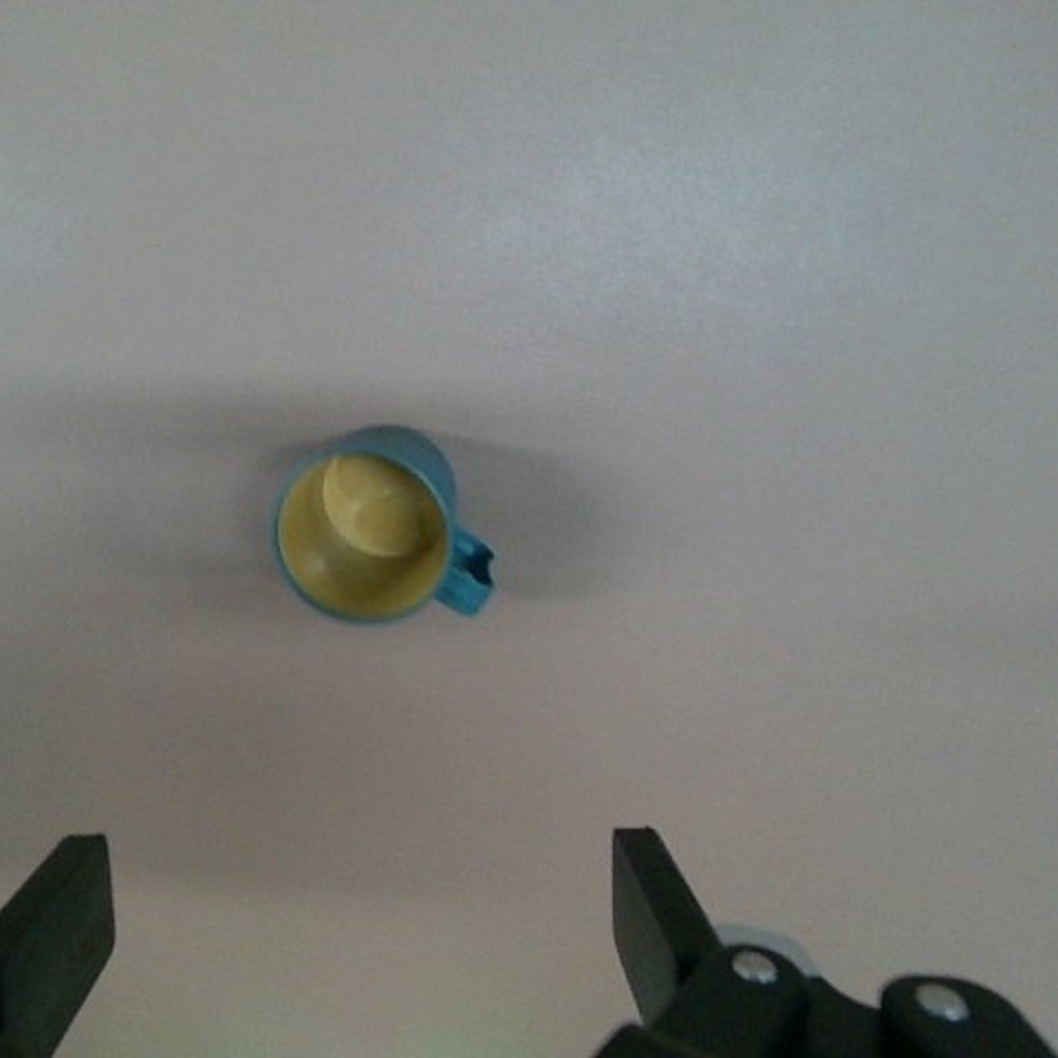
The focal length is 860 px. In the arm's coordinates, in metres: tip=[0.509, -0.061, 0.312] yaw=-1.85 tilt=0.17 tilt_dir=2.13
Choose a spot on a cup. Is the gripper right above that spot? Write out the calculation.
Cup: at (369, 541)
Where the gripper would land: (463, 500)
Gap right in the image ≈ -0.052 m
Gap up in the image ≈ -0.023 m
Image right, in the arm's axes = (cos(yaw), sin(yaw)) = (cos(-1.85), sin(-1.85)) = (-0.276, -0.961)
Image up, in the arm's axes = (-sin(yaw), cos(yaw)) = (0.961, -0.276)
Move = gap right · image right + gap up · image up = -0.052 · (-0.276, -0.961) + (-0.023) · (0.961, -0.276) = (-0.008, 0.056) m
New position = tip + move = (0.509, -0.061) + (-0.008, 0.056) = (0.501, -0.005) m
Length of the move = √((-0.008)² + 0.056²) = 0.057 m
Lined up (within 0.02 m)? 0.057 ≥ 0.02, so no
